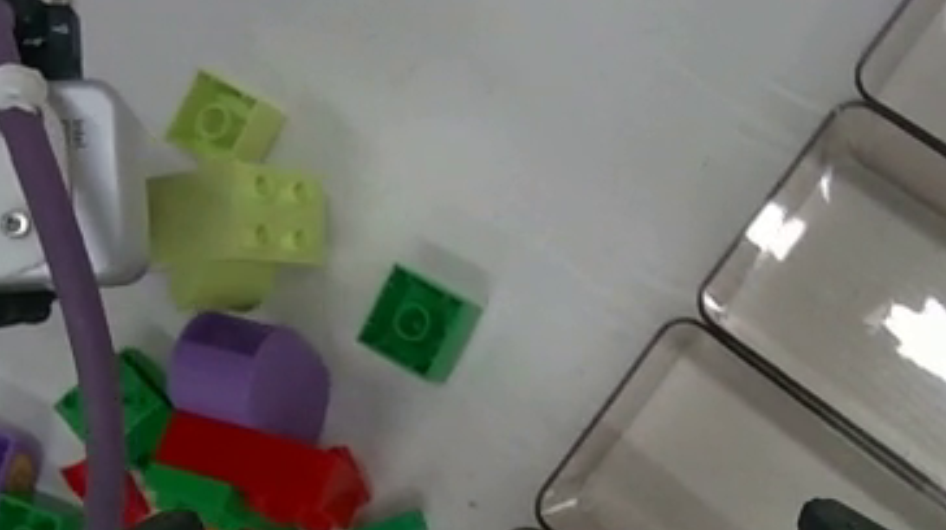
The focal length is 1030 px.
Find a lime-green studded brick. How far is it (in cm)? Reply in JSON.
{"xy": [222, 120], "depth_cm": 39.6}
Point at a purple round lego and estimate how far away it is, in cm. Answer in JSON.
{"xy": [237, 372], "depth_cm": 33.5}
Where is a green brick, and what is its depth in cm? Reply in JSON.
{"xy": [417, 328], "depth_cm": 37.4}
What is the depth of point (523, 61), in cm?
37.9
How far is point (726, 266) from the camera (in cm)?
35.8
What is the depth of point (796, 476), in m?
0.35
